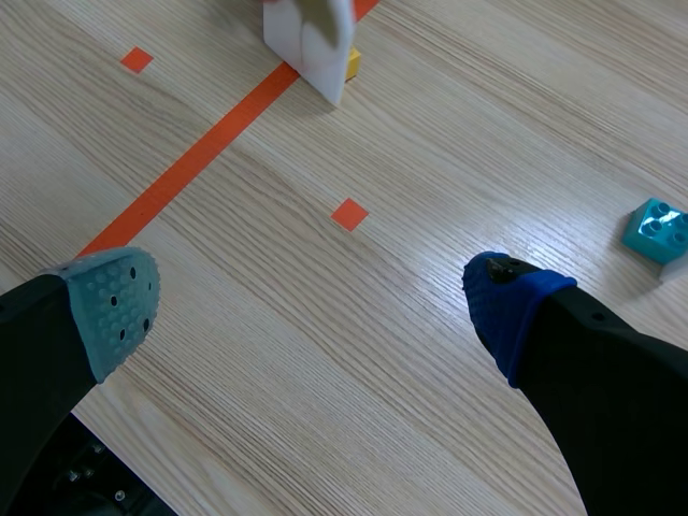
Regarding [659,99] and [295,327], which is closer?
[295,327]

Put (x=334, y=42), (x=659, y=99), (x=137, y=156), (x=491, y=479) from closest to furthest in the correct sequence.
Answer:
(x=491, y=479) < (x=334, y=42) < (x=137, y=156) < (x=659, y=99)

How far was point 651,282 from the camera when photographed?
0.301m

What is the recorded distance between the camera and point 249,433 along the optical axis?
0.257 m

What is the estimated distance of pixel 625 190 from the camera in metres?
0.323

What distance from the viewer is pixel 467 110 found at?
0.339 metres

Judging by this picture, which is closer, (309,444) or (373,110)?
(309,444)

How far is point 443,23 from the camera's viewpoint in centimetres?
36.6

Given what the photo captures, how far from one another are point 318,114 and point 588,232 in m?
0.224

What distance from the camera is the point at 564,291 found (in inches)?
3.50

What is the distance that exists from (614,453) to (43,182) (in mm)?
363

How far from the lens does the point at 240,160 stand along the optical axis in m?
0.314

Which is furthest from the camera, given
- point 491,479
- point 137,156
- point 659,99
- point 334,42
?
point 659,99

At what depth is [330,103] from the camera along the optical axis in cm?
33.4

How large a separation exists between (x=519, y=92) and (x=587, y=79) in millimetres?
64

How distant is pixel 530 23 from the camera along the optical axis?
1.217 ft

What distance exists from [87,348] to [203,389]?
7.38 inches

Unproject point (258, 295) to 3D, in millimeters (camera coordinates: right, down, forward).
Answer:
(-62, 26, 284)

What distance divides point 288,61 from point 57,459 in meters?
0.318

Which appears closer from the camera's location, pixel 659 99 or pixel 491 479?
pixel 491 479

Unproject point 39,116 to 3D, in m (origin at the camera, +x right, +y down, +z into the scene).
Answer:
(-0.238, -0.106, 0.316)

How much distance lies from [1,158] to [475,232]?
35.1 cm

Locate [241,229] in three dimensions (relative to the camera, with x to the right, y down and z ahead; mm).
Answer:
(-77, -19, 298)
